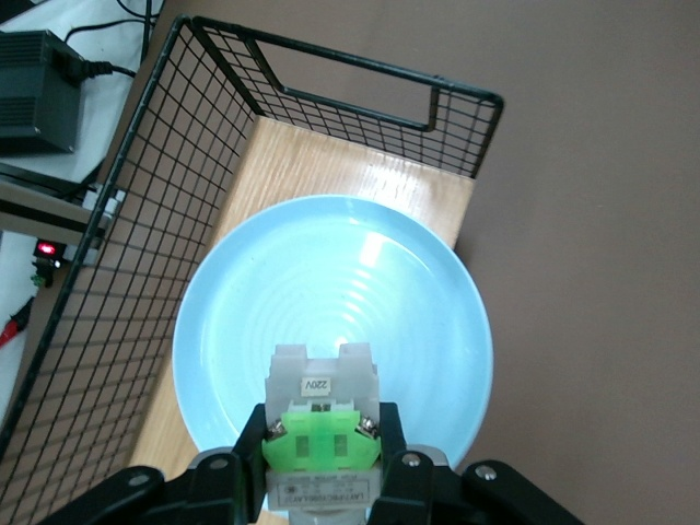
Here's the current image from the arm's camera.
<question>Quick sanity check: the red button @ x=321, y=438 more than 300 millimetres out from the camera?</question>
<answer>No.</answer>
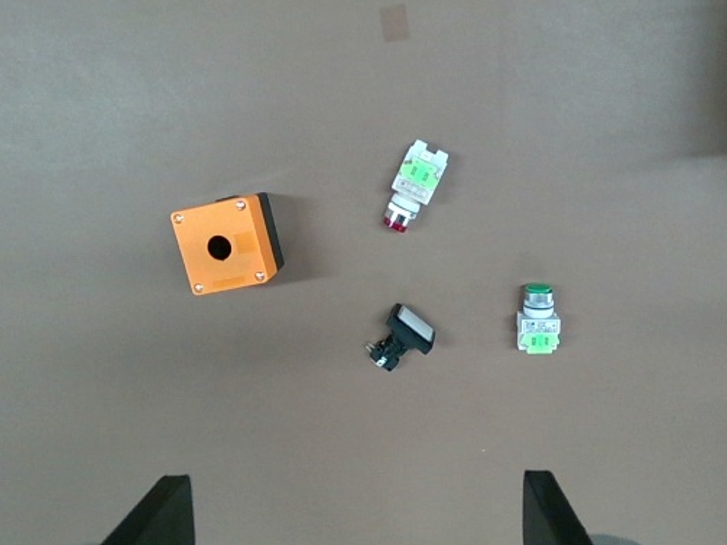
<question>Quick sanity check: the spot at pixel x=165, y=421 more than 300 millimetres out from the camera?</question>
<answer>Yes.</answer>
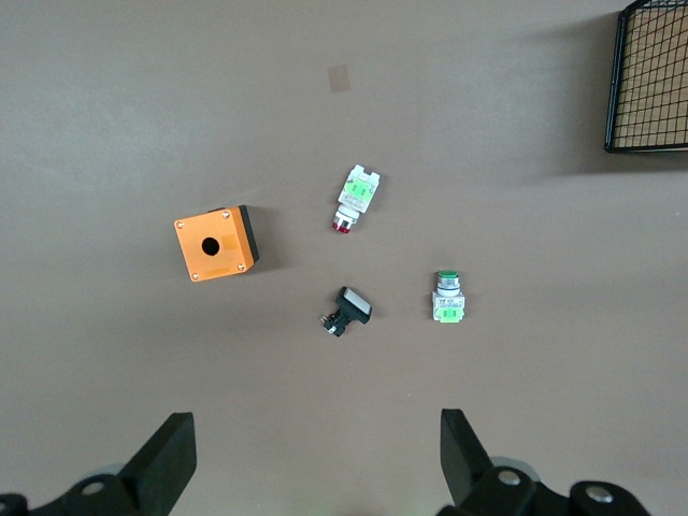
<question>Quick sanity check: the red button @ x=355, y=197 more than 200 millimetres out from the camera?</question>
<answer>Yes.</answer>
